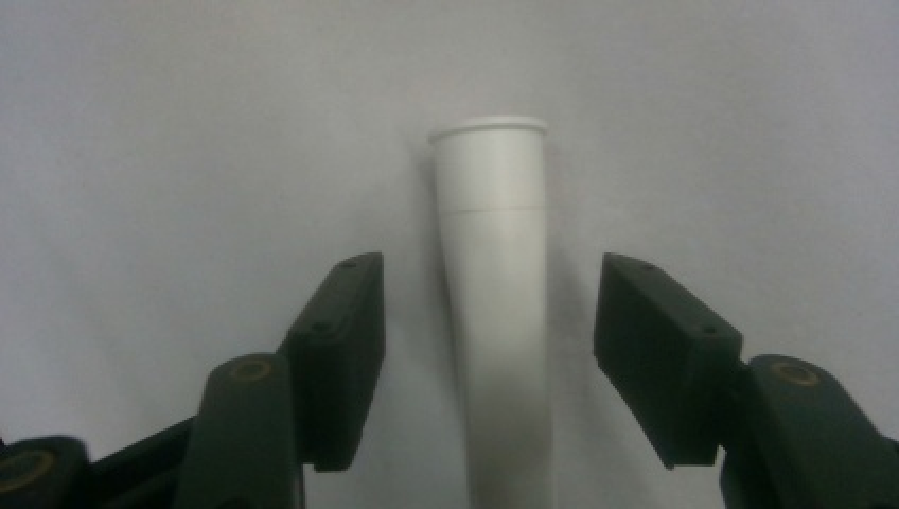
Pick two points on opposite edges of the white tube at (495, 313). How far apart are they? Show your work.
Real span ≈ 1.8 cm
Opposite edges: (452, 314), (545, 312)
Apparent span = sqrt((545 - 452)^2 + (314 - 312)^2) = 93 px
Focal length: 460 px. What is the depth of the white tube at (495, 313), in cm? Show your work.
Depth = focal length * real span / apparent span = 460 * 1.8 / 93 = 8.9 cm
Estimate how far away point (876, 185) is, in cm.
12.6
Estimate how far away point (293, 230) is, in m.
0.123
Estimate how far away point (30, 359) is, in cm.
12.4
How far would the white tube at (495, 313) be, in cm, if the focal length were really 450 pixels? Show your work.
Depth = focal length * real span / apparent span = 450 * 1.8 / 93 = 8.7 cm
